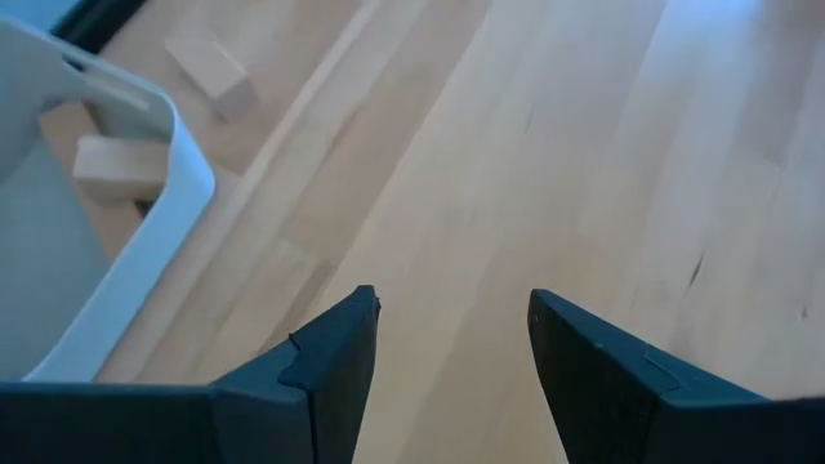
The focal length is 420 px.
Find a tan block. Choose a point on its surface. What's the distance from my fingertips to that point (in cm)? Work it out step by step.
Where the fingertips would meet: pixel (455, 310), depth ~ 11.0 cm
Tan block: pixel (120, 160), depth ~ 25.1 cm
Forward = object depth - fingertip depth = 25.1 - 11.0 = 14.1 cm
Right of the fingertips ~ -18.9 cm
Down from the fingertips ~ -6.5 cm
Total distance = sqrt(forward**2 + right**2 + down**2) = sqrt(14.1**2 + (-18.9)**2 + (-6.5)**2) = 24.5 cm
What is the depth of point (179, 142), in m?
0.23
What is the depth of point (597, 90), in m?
0.35
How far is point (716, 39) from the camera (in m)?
0.38
